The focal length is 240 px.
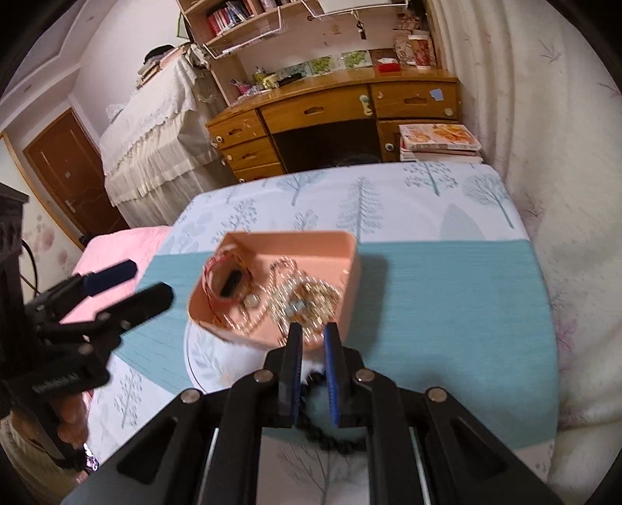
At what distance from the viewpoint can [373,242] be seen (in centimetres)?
28.0

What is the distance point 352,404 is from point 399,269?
0.201m

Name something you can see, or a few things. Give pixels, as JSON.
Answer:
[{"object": "black bead bracelet", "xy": [331, 441]}]

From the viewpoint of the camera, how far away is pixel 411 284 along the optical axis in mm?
232

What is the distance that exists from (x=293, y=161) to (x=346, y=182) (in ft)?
3.064

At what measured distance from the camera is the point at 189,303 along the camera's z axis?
0.245 metres

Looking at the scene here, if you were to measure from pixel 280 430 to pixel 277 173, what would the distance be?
119.9 cm

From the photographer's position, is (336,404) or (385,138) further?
(385,138)

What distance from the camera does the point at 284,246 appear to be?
0.959 feet

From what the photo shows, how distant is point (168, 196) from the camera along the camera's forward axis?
1.374 meters

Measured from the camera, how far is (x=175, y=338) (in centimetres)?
28.6

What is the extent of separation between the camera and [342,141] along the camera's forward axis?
1216mm

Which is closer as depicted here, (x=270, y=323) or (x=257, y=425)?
(x=257, y=425)

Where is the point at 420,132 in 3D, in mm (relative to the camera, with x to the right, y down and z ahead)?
(347, -430, 613)

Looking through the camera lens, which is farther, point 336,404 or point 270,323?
point 270,323

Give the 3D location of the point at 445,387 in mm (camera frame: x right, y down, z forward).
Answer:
(114, 103, 162)

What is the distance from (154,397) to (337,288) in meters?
0.288

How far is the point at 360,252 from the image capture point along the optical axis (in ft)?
0.915
